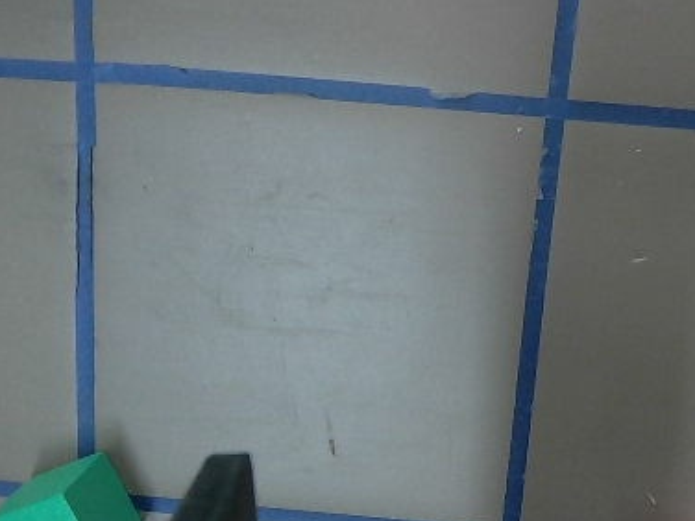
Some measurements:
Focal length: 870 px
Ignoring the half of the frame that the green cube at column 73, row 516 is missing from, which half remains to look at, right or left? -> Left
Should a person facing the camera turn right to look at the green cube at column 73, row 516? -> Yes
